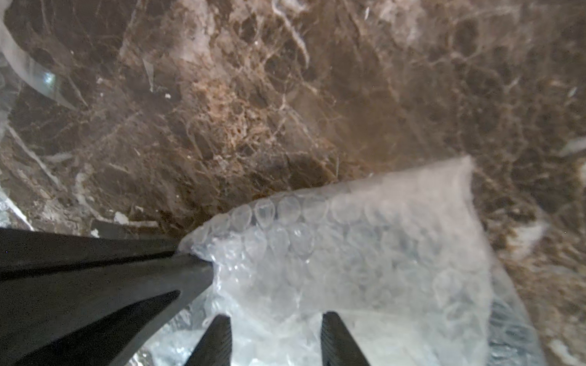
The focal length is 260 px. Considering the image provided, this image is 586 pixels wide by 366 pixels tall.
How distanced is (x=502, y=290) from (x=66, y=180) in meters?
0.217

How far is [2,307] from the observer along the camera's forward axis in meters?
0.060

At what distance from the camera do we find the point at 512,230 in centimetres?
10.0

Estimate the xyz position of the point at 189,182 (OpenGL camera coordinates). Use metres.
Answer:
(-0.051, 0.000, -0.122)

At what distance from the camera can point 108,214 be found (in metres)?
0.137

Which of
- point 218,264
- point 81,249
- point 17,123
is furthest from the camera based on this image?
point 17,123

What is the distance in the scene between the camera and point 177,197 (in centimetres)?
12.5

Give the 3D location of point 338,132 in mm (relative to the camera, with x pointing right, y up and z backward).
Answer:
(18, 19, -104)

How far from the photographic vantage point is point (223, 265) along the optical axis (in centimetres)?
10.8

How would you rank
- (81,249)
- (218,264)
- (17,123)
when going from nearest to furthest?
(81,249) < (218,264) < (17,123)

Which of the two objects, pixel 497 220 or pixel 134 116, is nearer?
pixel 497 220

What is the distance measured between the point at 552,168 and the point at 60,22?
0.217 m

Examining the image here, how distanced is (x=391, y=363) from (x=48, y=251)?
0.136 metres

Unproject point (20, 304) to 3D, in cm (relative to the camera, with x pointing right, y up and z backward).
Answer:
(-7.2, -3.0, -6.2)

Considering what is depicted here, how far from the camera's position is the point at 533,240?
0.326 feet

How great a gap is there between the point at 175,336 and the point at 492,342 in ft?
0.475

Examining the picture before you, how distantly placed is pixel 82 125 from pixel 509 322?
21.2 cm

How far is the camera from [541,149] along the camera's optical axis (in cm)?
9.3

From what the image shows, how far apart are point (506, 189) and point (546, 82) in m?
0.034

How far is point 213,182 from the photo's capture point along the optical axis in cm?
12.0

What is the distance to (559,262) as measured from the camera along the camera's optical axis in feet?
0.325

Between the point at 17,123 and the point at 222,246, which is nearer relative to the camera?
the point at 222,246
